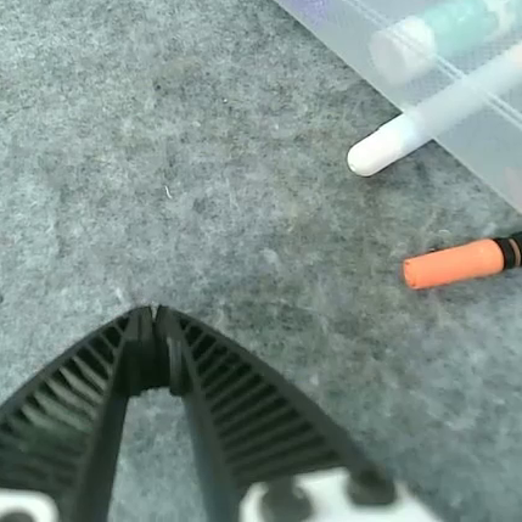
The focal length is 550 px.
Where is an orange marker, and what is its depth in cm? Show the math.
Location: (484, 257)
Opposite edges: (479, 240), (486, 276)
Size in the image = √((486 - 479)² + (276 - 240)²) = 37 px
Real size ≈ 1.0 cm
Depth = focal length · real size / size in the image = 550 · 1.0 / 37 = 14.9 cm
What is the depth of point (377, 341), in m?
0.16
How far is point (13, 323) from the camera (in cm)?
16.3
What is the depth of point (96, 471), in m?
0.09
